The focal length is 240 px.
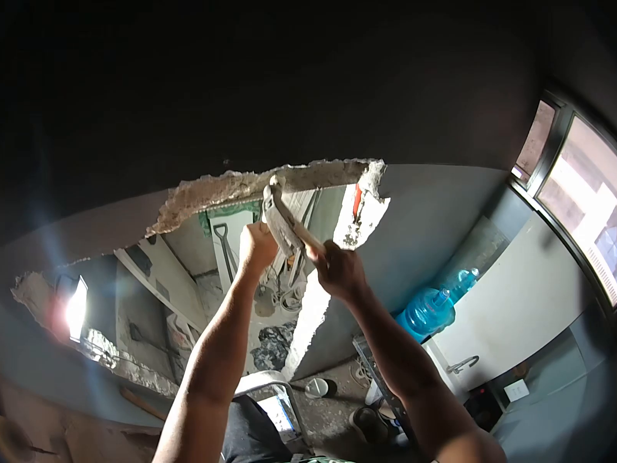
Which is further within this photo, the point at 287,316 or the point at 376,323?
the point at 287,316

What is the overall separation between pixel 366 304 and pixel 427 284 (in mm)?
1191

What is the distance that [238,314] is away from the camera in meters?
0.36

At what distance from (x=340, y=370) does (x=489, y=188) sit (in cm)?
225.2

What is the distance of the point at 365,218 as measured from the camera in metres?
0.67

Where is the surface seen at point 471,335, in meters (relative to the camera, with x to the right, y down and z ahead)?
(1.067, 0.652, 1.155)

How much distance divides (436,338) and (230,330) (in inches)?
63.24

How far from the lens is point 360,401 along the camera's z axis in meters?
1.96

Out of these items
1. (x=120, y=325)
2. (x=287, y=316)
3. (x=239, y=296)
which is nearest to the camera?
(x=239, y=296)

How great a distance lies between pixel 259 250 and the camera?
1.377 feet

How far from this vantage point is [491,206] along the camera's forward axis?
1053mm

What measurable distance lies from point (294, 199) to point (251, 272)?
2003mm

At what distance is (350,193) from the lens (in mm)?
682

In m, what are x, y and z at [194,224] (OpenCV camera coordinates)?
(-1.156, -0.087, 2.214)

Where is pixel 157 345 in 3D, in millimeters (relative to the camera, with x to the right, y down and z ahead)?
(-1324, 980, 1584)

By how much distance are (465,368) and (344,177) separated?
60.71 inches

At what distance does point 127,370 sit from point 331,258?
1088 millimetres

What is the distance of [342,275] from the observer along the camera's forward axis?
0.40m

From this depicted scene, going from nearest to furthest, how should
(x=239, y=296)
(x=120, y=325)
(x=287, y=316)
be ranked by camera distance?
(x=239, y=296), (x=120, y=325), (x=287, y=316)

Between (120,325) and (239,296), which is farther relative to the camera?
(120,325)

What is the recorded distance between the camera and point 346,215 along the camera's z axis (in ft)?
2.33

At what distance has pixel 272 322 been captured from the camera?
8.455ft
